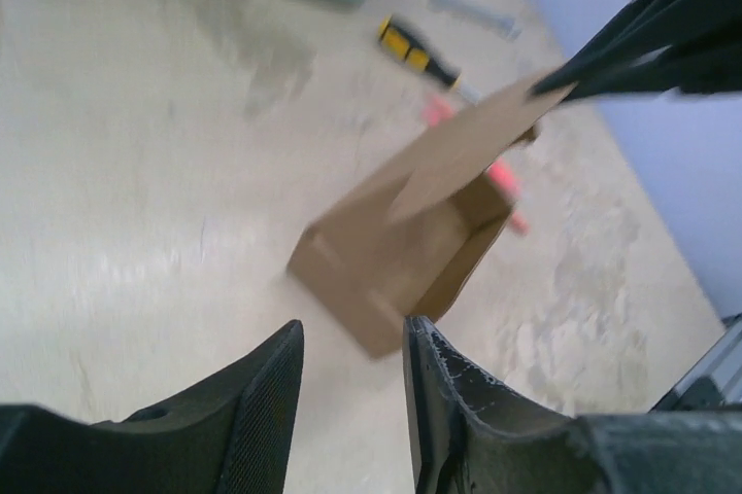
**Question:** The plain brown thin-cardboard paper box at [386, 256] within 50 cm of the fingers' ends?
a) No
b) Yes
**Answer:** b)

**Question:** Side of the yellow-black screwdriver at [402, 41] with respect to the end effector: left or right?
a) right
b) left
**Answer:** a)

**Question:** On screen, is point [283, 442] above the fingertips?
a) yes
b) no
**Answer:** b)

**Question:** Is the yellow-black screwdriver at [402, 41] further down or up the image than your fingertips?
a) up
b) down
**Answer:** a)

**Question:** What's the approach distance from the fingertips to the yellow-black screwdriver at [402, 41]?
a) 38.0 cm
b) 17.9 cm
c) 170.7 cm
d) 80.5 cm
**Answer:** a)

